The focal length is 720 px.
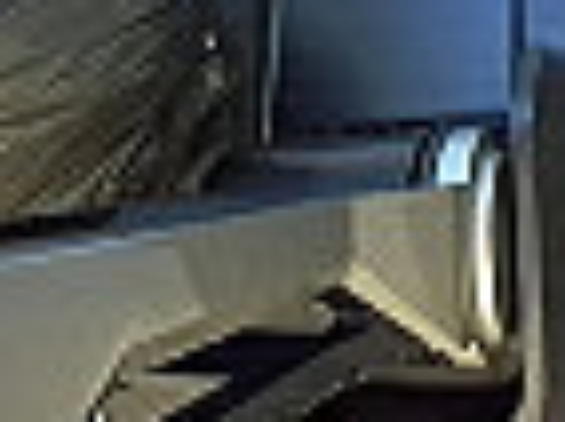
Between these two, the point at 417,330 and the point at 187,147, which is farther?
the point at 187,147

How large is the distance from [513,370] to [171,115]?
0.220 metres

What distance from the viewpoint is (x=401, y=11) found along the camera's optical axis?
462mm

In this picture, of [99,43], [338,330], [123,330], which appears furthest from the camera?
[99,43]

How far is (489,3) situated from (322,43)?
4.76 inches

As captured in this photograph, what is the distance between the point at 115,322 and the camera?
15.9cm

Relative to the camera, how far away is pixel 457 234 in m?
0.327

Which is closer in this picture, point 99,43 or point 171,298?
point 171,298

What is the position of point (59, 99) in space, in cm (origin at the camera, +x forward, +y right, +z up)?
(32.4, -9.4, 4.8)

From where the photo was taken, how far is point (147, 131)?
0.353m

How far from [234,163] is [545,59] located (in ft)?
0.592

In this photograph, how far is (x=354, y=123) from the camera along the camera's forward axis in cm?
47.3

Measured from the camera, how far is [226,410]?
22.2cm

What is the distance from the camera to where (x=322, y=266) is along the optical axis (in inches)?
9.42

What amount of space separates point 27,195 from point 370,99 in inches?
8.96

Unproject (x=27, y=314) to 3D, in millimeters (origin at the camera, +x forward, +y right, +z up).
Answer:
(141, -45, -18)

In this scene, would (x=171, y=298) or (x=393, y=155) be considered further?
(x=393, y=155)

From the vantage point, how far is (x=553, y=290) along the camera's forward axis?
370mm

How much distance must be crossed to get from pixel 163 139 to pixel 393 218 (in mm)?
133

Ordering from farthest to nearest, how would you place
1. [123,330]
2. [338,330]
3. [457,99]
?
1. [457,99]
2. [338,330]
3. [123,330]

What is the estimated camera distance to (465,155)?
336 mm

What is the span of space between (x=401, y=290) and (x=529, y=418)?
4.92 inches

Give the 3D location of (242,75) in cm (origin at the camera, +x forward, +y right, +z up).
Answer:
(49.6, -2.6, 9.3)
